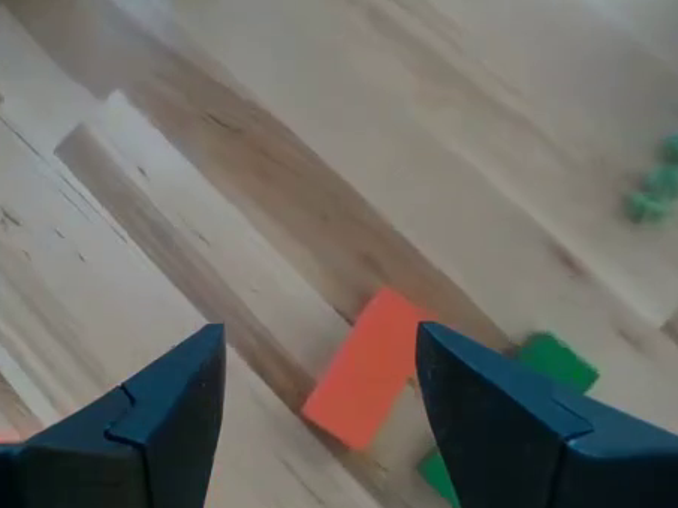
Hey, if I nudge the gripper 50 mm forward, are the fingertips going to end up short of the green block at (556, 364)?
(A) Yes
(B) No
A
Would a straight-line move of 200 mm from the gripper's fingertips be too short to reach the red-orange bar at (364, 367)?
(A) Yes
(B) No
B
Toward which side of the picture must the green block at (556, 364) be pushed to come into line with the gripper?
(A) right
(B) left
B
